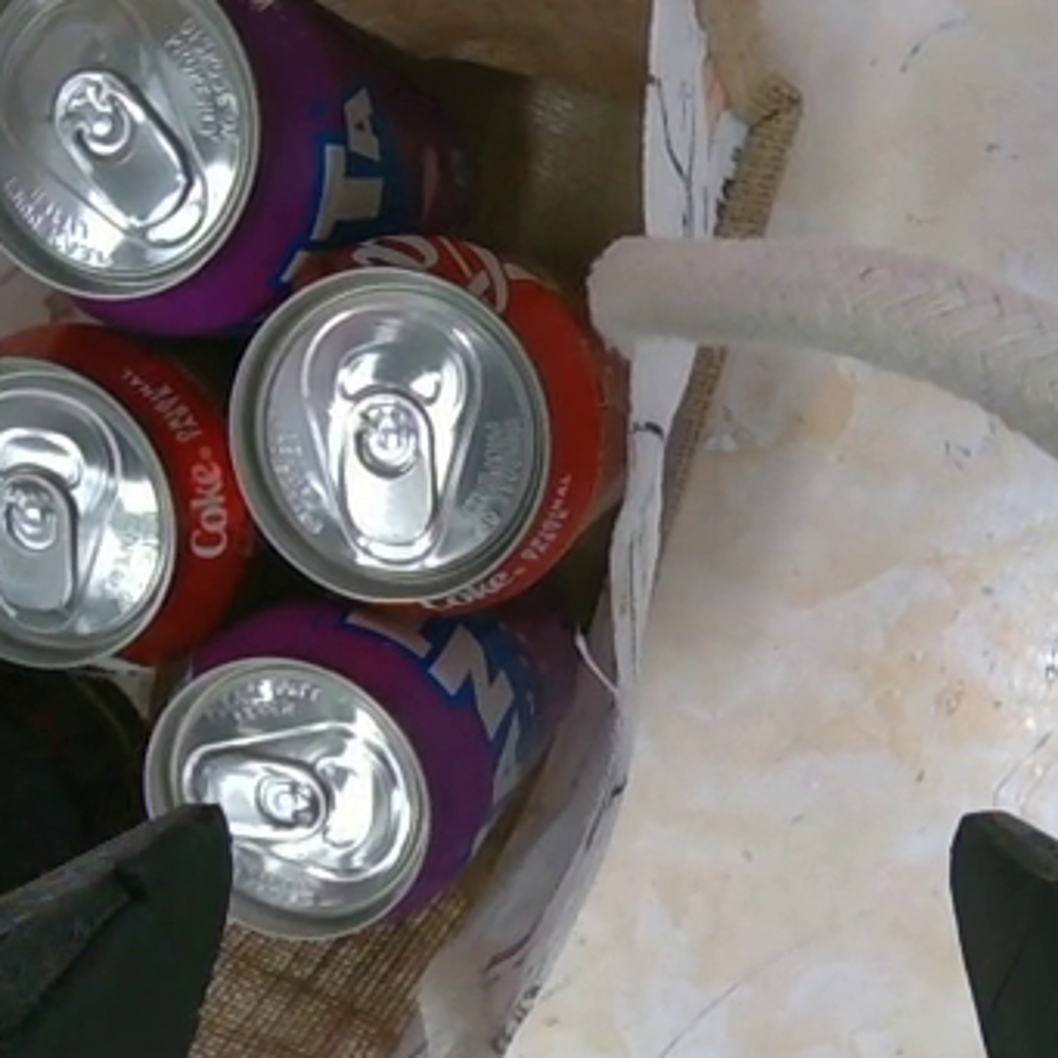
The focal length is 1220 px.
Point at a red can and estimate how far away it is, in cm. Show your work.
Location: (69, 510)
Edge pixels: (72, 324), (72, 665)
Size in pixels = 665 - 324 = 341 px
Actual size: about 6.0 cm
Distance from the camera = focal length * actual size / size in pixels = 1220 * 6.0 / 341 = 21.5 cm
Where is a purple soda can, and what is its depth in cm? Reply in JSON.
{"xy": [165, 138], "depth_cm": 18.9}
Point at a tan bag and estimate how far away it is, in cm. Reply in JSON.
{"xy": [522, 7], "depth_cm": 18.7}
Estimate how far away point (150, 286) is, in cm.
19.9
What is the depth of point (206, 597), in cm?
21.6
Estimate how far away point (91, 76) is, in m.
0.19
